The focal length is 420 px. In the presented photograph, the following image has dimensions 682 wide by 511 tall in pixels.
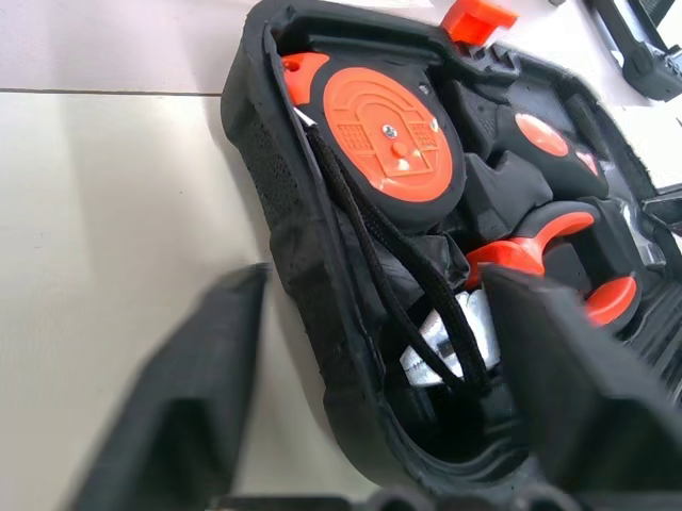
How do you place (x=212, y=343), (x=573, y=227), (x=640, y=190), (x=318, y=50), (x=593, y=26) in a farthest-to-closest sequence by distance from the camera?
(x=593, y=26) > (x=640, y=190) > (x=573, y=227) > (x=318, y=50) > (x=212, y=343)

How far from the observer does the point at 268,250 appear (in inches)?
4.74

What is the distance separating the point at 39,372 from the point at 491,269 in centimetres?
10.6

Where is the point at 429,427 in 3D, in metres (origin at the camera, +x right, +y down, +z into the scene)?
(0.022, 0.042, 0.103)

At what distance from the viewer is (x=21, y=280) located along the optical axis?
0.279 ft

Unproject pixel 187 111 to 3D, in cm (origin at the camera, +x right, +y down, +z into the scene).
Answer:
(-4.5, -4.3, 12.4)

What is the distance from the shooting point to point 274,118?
3.89 inches

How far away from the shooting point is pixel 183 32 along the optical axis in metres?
0.134

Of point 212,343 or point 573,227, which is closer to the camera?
point 212,343

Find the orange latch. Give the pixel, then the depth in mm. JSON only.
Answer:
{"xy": [475, 16], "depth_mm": 168}

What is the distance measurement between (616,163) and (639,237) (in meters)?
0.049

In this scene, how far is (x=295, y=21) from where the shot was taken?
11.6 centimetres

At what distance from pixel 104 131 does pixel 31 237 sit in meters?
0.034

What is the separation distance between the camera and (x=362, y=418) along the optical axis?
0.089 m

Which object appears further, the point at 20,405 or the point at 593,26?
the point at 593,26

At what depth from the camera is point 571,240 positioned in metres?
0.184

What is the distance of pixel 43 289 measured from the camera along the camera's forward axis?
86mm

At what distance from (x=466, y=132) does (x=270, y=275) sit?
0.096 m
